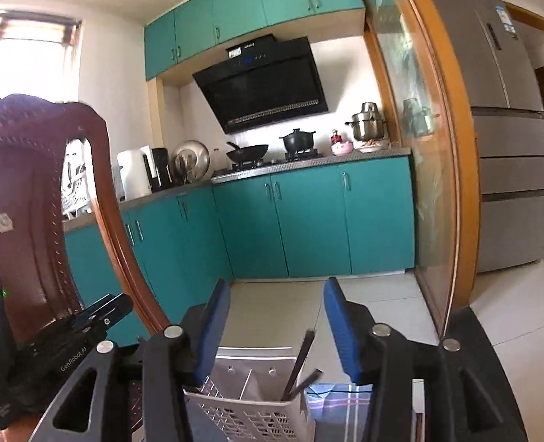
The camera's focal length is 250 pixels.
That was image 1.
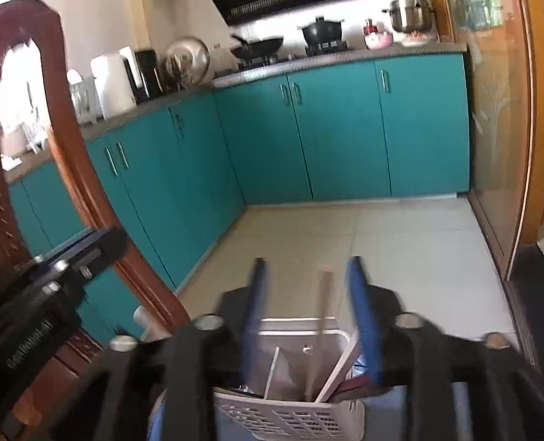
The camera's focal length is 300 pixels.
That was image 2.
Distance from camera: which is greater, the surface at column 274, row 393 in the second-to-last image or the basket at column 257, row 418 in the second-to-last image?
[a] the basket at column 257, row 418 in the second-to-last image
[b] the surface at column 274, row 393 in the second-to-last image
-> b
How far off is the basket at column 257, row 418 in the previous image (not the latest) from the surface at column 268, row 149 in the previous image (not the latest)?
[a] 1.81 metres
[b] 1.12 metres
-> a
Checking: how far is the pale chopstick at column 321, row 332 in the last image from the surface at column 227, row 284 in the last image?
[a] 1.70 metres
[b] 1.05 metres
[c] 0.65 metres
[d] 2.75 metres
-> b
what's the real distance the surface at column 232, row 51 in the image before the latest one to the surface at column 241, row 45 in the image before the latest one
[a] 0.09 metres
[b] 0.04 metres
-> a
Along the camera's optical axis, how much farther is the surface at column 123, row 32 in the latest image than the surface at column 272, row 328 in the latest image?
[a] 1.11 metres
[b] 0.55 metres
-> a
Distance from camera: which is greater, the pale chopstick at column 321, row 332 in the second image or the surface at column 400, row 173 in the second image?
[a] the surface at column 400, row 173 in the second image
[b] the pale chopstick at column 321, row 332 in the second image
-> a
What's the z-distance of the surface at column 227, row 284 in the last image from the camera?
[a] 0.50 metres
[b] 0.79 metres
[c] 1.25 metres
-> c
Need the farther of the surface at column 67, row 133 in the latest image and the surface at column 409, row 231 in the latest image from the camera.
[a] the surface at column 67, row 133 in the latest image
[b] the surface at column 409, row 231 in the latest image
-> b
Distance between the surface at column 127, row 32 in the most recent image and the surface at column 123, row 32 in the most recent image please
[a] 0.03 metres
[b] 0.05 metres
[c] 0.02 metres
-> b
